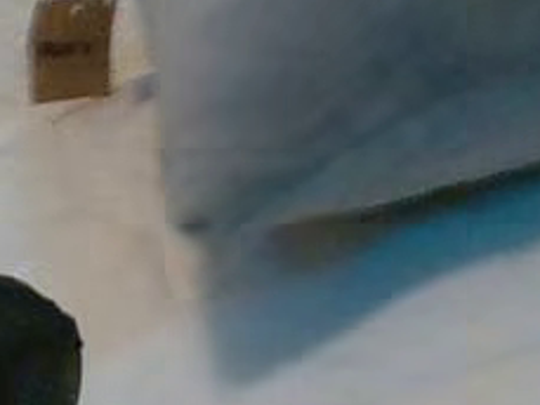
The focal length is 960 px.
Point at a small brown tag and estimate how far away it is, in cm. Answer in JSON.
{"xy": [69, 45], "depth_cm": 43.5}
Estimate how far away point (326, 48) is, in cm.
25.6
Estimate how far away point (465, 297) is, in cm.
29.0
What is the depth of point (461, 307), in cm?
28.7
